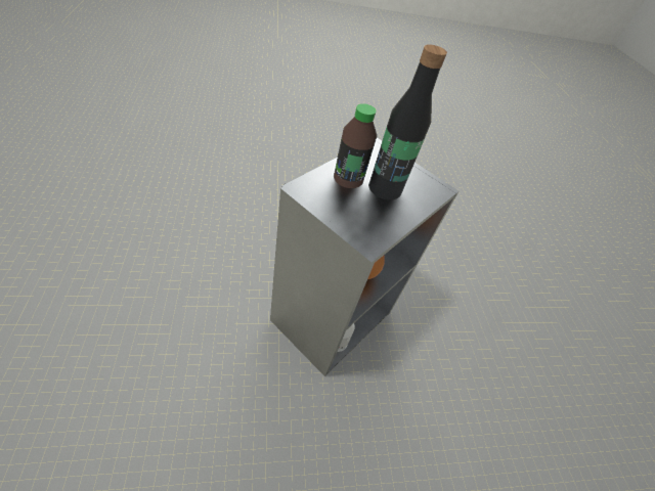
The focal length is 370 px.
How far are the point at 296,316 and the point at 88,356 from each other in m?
0.46

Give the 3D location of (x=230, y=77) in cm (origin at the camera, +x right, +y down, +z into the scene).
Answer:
(-44.5, -77.5, 168.4)

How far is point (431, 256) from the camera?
1153 mm

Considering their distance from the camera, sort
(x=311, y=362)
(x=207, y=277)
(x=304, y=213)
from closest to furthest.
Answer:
(x=304, y=213)
(x=311, y=362)
(x=207, y=277)

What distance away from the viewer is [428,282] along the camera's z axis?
1.08 m

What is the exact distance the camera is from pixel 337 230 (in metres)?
0.55

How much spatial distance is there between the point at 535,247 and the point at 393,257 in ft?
2.35

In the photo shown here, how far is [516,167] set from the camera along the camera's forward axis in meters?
1.57

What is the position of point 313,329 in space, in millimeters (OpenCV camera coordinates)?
(-29, 177, 768)

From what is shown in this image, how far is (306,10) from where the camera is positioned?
2409mm

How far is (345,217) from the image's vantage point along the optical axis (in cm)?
57.4

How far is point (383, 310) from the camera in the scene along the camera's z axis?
0.98m

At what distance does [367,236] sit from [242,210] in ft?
2.27

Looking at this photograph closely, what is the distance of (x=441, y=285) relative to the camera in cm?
108.2

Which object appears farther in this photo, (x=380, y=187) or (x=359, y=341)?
(x=359, y=341)

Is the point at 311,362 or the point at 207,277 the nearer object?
the point at 311,362

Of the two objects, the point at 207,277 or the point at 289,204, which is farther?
the point at 207,277

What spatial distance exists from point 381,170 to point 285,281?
1.018ft

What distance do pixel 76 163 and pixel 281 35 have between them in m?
1.42

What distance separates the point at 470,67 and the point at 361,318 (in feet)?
6.45

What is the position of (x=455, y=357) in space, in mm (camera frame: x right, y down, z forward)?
(329, 287, 937)

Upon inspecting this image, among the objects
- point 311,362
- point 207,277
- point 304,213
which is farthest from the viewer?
point 207,277

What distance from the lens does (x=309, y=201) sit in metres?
0.58
